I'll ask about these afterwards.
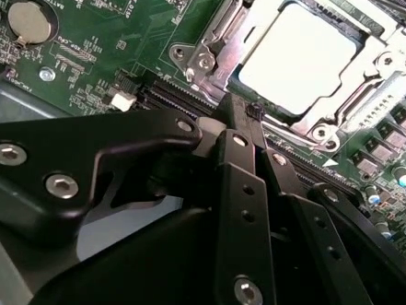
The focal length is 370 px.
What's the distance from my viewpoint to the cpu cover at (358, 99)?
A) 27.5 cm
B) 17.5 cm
B)
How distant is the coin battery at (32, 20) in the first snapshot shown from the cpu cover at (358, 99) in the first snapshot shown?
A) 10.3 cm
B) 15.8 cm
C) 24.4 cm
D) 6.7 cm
B)
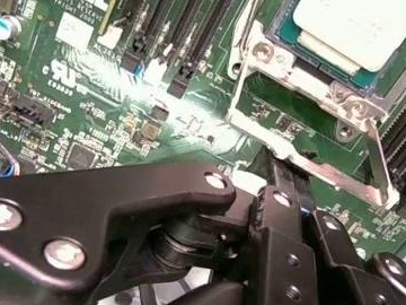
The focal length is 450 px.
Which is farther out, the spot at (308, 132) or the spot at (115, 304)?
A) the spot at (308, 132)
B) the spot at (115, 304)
B)
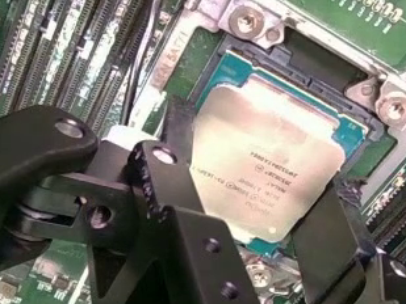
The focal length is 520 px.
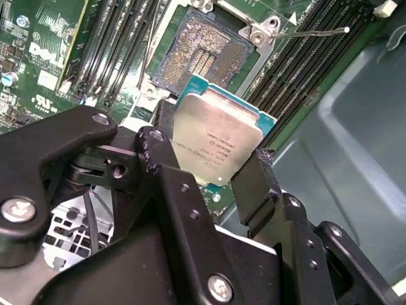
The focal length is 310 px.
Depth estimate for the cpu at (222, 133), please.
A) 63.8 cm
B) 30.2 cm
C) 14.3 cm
C)
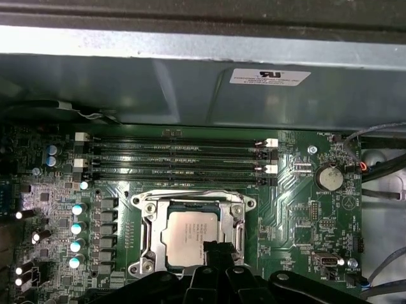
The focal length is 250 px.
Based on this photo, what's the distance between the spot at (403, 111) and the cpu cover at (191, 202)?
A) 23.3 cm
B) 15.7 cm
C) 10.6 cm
B)
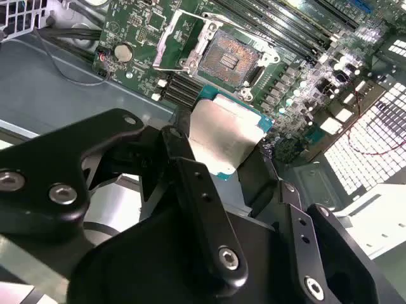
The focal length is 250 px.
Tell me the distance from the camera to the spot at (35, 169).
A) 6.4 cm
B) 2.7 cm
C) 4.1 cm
A)
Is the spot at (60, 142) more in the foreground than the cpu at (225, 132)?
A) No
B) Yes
B)
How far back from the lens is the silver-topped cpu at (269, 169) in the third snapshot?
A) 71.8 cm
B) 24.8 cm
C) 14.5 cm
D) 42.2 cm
C)
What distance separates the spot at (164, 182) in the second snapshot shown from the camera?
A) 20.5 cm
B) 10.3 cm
B)
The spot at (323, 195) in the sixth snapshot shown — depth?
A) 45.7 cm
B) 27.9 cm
B)
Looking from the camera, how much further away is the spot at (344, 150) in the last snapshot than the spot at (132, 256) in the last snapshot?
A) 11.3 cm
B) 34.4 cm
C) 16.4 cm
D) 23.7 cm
D)
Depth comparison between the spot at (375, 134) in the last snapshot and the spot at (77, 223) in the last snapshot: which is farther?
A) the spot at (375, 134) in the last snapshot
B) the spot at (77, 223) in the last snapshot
A)
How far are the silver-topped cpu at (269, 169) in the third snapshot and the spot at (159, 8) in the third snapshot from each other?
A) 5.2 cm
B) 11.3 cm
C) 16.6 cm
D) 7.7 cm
A)
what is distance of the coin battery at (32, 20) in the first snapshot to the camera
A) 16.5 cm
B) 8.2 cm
A)
